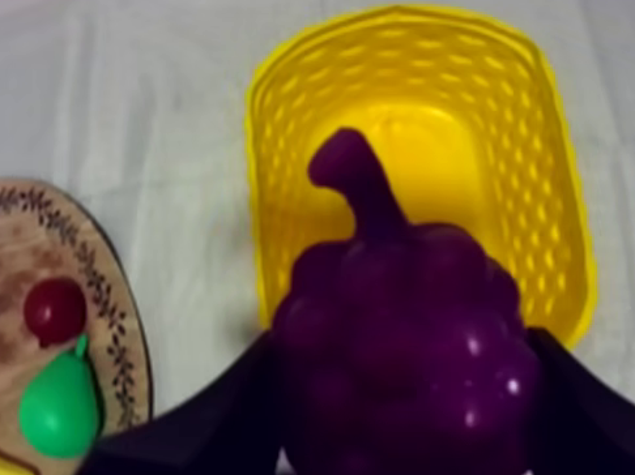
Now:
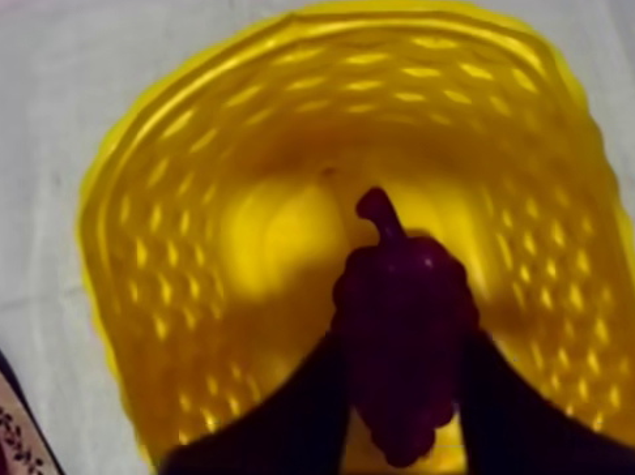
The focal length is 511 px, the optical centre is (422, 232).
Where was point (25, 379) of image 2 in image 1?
[122, 247]
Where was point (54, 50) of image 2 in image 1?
[179, 13]
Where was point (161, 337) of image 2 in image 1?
[274, 184]
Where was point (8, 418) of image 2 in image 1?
[101, 278]
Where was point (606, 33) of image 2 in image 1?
[582, 41]
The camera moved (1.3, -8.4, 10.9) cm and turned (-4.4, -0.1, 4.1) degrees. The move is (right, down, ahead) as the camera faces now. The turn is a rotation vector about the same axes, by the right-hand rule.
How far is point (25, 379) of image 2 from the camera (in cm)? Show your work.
In image 1: (122, 247)
Lens distortion: too large to triangulate
Depth ≈ 22.7 cm
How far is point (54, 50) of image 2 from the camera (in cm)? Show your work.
In image 1: (179, 13)
Lens distortion: too large to triangulate
Depth ≈ 24.5 cm
